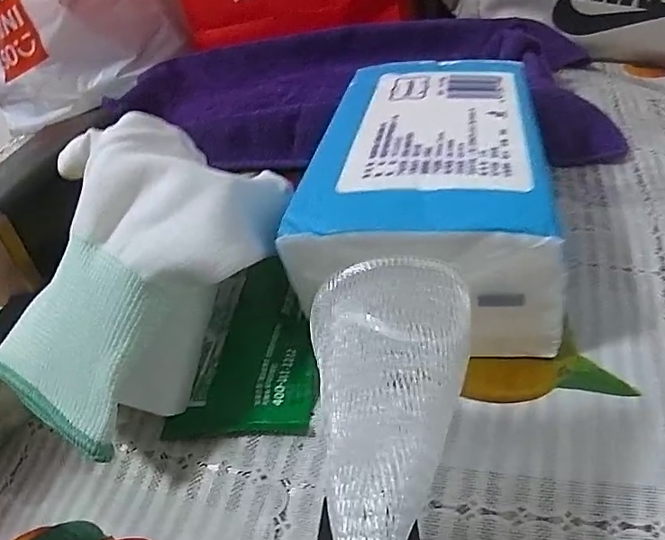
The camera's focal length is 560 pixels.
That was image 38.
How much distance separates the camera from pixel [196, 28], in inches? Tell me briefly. From the lens, pixel [196, 28] is about 22 inches away.
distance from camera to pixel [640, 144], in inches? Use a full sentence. Relative to the camera, pixel [640, 144] sits at a depth of 12 inches.
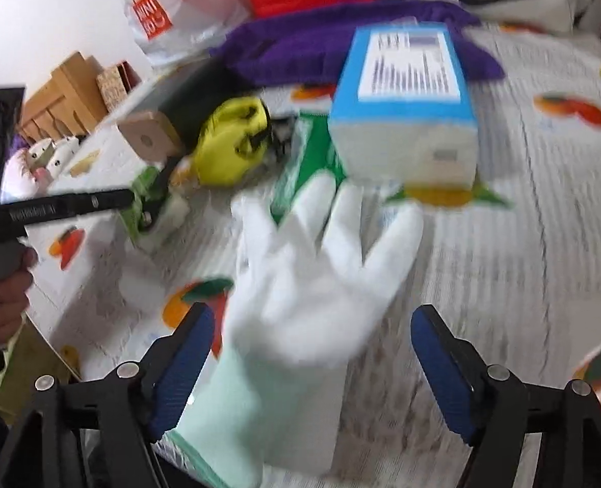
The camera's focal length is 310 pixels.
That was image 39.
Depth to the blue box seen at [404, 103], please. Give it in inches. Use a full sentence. The z-distance from the camera to the blue box seen at [404, 103] is 6 inches.
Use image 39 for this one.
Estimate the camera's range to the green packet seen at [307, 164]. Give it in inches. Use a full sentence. From the look of it, the green packet seen at [307, 164] is 9 inches from the camera.
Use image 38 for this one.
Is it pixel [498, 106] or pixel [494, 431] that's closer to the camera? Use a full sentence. Between pixel [498, 106] and pixel [494, 431], the one more in the foreground is pixel [494, 431].
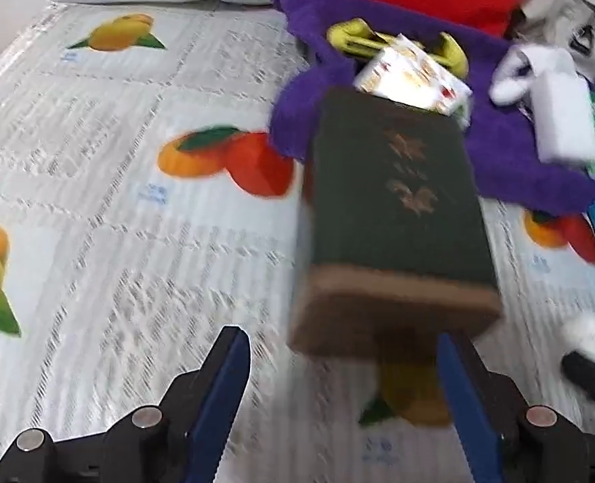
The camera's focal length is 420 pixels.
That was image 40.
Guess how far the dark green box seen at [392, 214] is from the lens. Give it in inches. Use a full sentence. The dark green box seen at [392, 214] is at a depth of 6 inches.
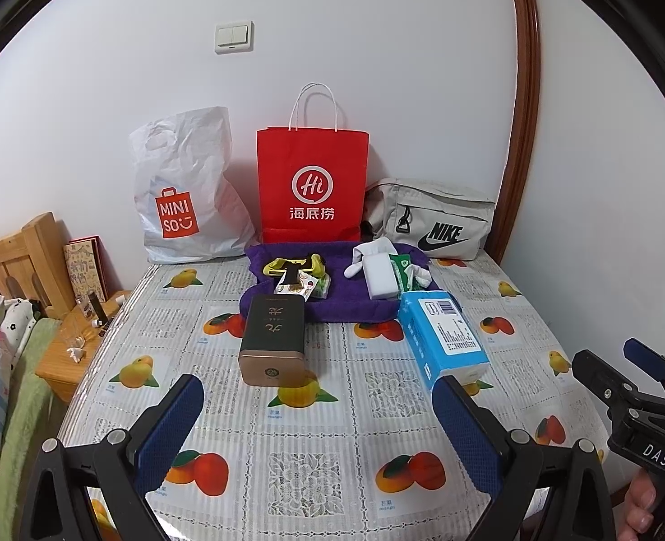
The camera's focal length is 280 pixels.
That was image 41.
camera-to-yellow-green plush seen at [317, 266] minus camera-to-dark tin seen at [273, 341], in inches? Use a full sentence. The camera's distance to the yellow-green plush seen at [317, 266] is greater than its distance to the dark tin seen at [273, 341] by 6 inches.
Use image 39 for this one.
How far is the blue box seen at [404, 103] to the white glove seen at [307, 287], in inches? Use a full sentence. The direct distance between the blue box seen at [404, 103] and the white glove seen at [307, 287] works out to 5 inches.
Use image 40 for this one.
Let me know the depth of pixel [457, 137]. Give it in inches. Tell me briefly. The depth at pixel [457, 137] is 8 inches.
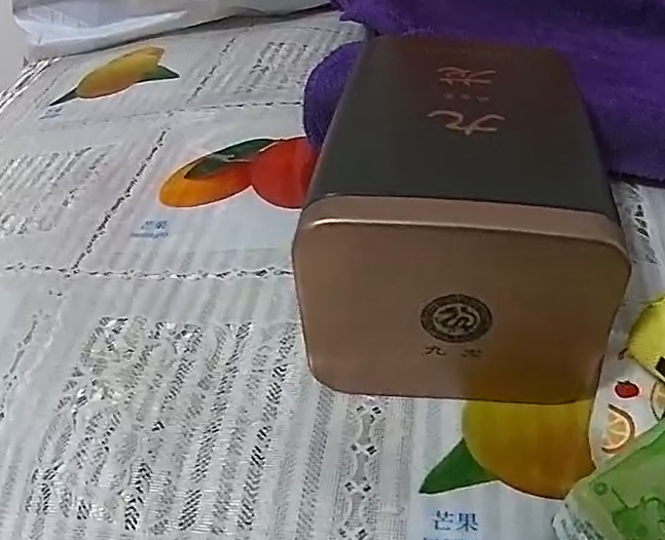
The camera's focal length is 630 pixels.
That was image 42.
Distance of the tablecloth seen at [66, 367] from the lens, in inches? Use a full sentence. The camera sees the tablecloth seen at [66, 367] at a depth of 8 inches.
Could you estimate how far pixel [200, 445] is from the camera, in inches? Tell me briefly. The camera is separated from pixel [200, 445] by 7 inches.
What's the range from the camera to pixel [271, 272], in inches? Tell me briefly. Pixel [271, 272] lies at roughly 9 inches from the camera.
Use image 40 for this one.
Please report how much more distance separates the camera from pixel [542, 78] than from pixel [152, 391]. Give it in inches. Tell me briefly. Depth-wise, pixel [542, 78] exceeds pixel [152, 391] by 5 inches.
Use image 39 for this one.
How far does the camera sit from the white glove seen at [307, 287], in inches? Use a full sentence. Looking through the camera, the white glove seen at [307, 287] is about 6 inches away.
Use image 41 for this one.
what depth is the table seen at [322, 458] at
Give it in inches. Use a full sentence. The range from the camera to the table seen at [322, 458] is 10 inches.
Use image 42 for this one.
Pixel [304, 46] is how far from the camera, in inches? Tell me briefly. Pixel [304, 46] sits 15 inches from the camera.
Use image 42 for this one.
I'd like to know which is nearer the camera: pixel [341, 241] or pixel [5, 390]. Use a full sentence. Weighing pixel [341, 241] against pixel [5, 390] for camera distance, the nearer is pixel [341, 241].
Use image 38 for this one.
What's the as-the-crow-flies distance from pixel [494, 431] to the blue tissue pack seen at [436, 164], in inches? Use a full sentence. The 3D distance between pixel [494, 431] and the blue tissue pack seen at [436, 164] comes to 4 inches.
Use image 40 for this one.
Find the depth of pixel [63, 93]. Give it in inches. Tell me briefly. From the lens, pixel [63, 93] is about 10 inches away.
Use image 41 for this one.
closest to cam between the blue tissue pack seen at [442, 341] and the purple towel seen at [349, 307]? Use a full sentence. Between the blue tissue pack seen at [442, 341] and the purple towel seen at [349, 307], the one that comes first in depth is the blue tissue pack.
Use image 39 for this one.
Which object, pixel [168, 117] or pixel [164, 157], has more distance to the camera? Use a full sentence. Of pixel [168, 117] and pixel [164, 157], the more distant from the viewpoint is pixel [164, 157].
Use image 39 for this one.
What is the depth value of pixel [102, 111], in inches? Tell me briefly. The distance between the lens and pixel [102, 111] is 34 inches.
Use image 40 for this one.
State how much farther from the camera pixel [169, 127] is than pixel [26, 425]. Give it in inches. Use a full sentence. The distance from the camera to pixel [169, 127] exceeds that to pixel [26, 425] by 4 inches.
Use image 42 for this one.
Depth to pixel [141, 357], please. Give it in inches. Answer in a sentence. The distance between the camera and pixel [141, 357] comes out to 8 inches.
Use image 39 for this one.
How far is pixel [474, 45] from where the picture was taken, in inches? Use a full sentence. The estimated depth of pixel [474, 45] from the camera is 9 inches.
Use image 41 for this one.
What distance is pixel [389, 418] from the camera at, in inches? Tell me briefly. Pixel [389, 418] sits 12 inches from the camera.
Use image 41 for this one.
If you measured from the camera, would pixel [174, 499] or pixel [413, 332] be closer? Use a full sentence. For pixel [174, 499] versus pixel [413, 332], closer to the camera is pixel [174, 499].
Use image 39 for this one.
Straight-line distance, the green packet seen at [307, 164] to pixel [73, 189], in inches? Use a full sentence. The green packet seen at [307, 164] and pixel [73, 189] are 14 inches apart.
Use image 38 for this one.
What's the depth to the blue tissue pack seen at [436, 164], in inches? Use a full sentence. The range from the camera to the blue tissue pack seen at [436, 164] is 7 inches.
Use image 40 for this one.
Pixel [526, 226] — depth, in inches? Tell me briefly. Pixel [526, 226] is at a depth of 10 inches.
